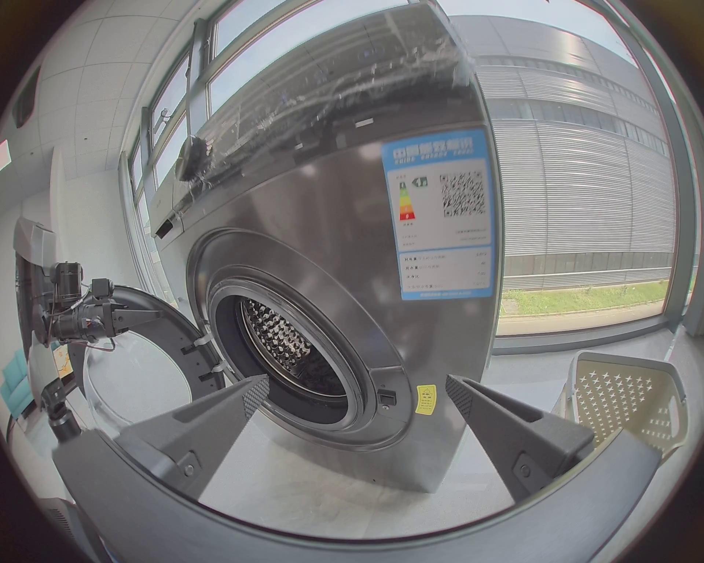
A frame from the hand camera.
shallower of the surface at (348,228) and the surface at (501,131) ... The surface at (348,228)
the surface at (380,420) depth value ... 22.3 cm
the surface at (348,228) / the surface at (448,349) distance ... 12.5 cm
